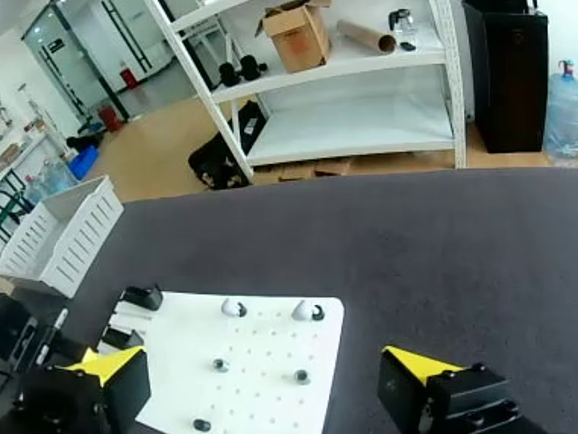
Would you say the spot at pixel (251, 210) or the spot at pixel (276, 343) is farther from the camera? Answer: It would be the spot at pixel (251, 210).
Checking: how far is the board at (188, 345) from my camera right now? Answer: Maybe 30.2 cm.
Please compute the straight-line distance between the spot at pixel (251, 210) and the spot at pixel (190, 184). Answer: Around 178.5 cm, point to point.
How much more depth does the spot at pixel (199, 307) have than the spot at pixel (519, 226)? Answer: Just about 6.3 cm.
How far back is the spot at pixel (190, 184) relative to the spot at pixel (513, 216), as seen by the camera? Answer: 181.4 cm.
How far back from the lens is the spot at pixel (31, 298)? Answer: Somewhere near 50.0 cm.
